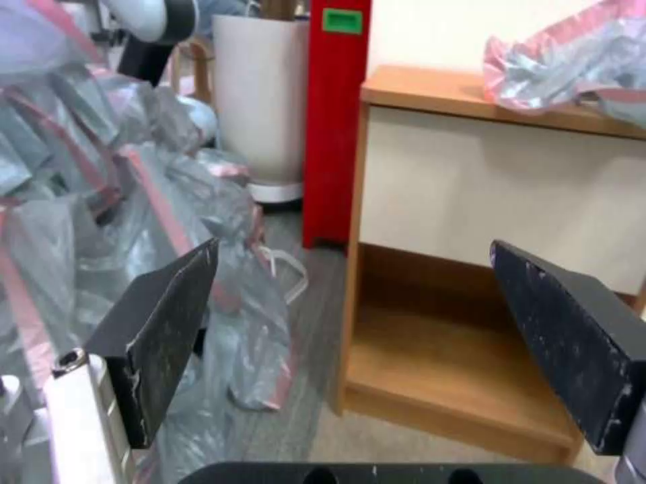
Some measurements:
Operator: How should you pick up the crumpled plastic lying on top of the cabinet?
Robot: Pinch a loose fold between your fingers and lift it slowly so it doesn't snag or tear.
Operator: When you look at this photo, can you tell me which of the two, the point at [431, 101] or the surface at [445, 219], is positioned farther away from the camera that took it?
Robot: surface at [445, 219]
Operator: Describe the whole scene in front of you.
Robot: A wooden cabinet with a pale front panel and an open lower compartment stands on the right, with some crumpled plastic on its top. On the left is a large heap of translucent plastic sheeting with pink stripes, and behind it are a white cylindrical object and a tall red object. Your two dark gripper fingers reach in from the left and right sides.
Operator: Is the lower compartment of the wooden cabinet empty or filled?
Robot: It looks empty.
